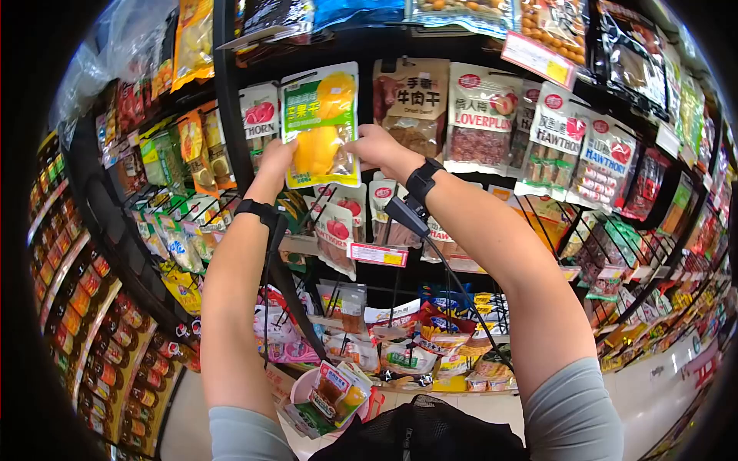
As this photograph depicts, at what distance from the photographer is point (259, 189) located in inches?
12.95

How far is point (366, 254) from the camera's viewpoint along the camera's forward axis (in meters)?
0.402

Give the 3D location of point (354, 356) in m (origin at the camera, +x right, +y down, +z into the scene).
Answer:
(-0.152, 0.562, 0.960)

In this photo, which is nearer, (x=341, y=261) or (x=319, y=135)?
(x=319, y=135)

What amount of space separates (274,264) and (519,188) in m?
0.581

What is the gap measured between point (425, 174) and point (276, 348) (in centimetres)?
143.0

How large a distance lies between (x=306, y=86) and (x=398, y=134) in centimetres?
22.7

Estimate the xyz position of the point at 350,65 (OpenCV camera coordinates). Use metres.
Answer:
(-0.072, -0.316, 0.362)

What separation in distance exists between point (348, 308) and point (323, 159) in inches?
20.26

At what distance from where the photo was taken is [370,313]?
67.9cm

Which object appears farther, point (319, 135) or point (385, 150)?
point (319, 135)

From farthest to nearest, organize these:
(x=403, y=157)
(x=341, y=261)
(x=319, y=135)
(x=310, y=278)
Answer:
1. (x=310, y=278)
2. (x=341, y=261)
3. (x=319, y=135)
4. (x=403, y=157)

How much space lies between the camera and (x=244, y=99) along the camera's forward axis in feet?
1.334

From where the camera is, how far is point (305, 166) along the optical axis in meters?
0.458

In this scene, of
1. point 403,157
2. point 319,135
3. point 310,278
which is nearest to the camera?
point 403,157

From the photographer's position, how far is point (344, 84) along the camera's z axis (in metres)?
0.381

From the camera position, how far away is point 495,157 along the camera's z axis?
0.463 meters

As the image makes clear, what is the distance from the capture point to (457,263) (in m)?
0.387

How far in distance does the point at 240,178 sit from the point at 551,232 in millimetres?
973

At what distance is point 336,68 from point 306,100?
90 mm

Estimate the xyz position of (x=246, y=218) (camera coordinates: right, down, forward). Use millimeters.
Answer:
(-200, -20, 291)

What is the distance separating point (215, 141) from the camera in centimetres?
45.5
